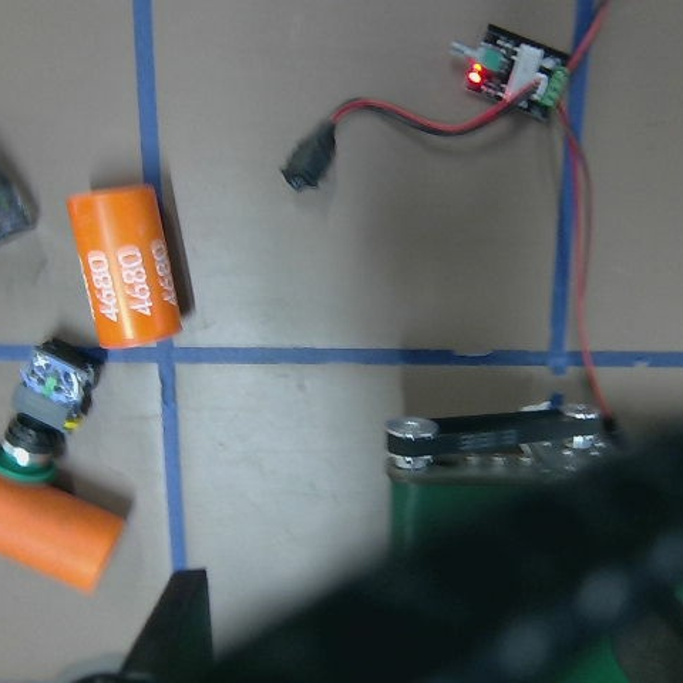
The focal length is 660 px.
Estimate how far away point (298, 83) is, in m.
0.370
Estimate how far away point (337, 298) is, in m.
0.398
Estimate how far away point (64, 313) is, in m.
0.403
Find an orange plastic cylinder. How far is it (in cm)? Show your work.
Position in the image: (117, 228)
Edge pixels: (108, 189), (142, 345)
Size in pixels = sqrt((142 - 108)**2 + (345 - 189)**2) = 160 px
True size ~ 8.4 cm
Distance from the camera = focal length * true size / size in pixels = 660 * 8.4 / 160 = 34.6 cm
